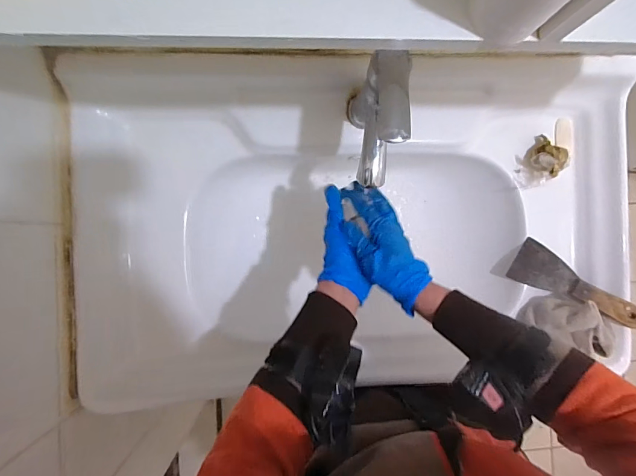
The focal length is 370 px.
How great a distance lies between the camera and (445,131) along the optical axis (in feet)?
1.864

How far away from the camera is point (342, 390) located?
1.149ft

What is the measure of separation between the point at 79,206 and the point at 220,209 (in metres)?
0.194

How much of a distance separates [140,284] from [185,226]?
10.6 centimetres

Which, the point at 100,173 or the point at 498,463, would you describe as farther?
the point at 100,173

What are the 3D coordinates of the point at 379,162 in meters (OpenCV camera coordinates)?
(0.074, -0.091, 0.434)

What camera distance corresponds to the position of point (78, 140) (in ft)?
1.696

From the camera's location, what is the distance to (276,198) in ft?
2.183

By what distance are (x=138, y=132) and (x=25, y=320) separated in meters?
0.284

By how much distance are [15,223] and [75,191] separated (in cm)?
10.4

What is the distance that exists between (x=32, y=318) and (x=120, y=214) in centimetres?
17.2

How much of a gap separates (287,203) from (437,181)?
0.275 meters

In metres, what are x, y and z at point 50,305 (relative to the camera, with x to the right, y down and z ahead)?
(-0.339, 0.086, 0.479)

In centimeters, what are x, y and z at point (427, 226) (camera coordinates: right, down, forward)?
(20.6, -2.1, 68.4)

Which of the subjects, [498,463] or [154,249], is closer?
[498,463]

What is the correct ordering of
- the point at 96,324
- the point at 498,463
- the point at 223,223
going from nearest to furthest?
the point at 498,463 → the point at 96,324 → the point at 223,223

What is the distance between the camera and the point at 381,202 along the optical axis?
0.468 m

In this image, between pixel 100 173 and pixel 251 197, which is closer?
pixel 100 173

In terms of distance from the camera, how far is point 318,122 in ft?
1.787

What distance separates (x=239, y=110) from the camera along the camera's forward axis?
0.537 m

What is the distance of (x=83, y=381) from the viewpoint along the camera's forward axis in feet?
1.687

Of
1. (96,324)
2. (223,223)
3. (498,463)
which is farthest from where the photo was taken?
(223,223)

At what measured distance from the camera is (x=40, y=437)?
44.7 cm
